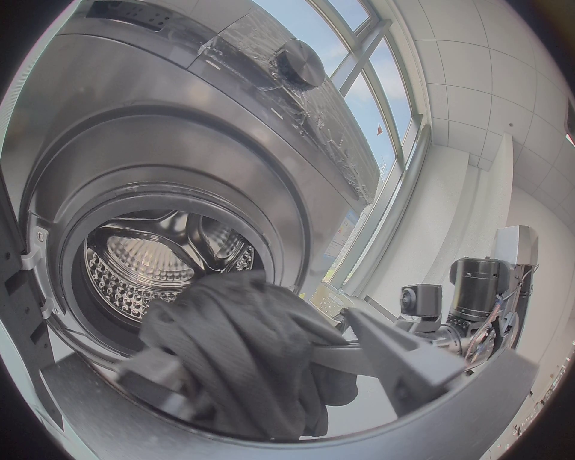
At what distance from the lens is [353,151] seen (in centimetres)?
22.4

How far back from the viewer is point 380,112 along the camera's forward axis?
1169 mm

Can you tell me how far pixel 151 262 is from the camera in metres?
0.38

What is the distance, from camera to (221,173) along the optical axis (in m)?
0.14

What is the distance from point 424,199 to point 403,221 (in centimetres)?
44.9

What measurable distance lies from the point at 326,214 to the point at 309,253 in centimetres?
7.8

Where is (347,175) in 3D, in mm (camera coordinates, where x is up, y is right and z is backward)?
(89, 98, -236)

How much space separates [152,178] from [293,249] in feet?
0.70

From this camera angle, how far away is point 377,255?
183.3 cm

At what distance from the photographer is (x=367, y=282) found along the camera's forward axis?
6.656 feet

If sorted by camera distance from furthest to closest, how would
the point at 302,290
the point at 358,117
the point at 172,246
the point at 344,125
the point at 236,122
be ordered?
1. the point at 358,117
2. the point at 172,246
3. the point at 302,290
4. the point at 344,125
5. the point at 236,122

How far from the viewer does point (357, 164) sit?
242 mm

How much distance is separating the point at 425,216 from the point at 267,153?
2.48m

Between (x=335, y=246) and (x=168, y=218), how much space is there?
1.407 feet

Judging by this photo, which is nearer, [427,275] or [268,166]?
[268,166]

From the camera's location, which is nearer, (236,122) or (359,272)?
(236,122)

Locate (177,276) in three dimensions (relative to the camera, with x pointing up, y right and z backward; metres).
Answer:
(-0.158, -0.368, -0.445)

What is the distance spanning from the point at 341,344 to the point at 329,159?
0.22m

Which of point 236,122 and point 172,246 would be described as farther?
point 172,246

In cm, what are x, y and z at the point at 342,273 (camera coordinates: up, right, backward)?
(-57.6, 72.1, -192.9)

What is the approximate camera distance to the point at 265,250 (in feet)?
0.72

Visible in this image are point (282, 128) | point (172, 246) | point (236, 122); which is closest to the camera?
point (236, 122)

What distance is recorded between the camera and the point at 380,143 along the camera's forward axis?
1384 mm
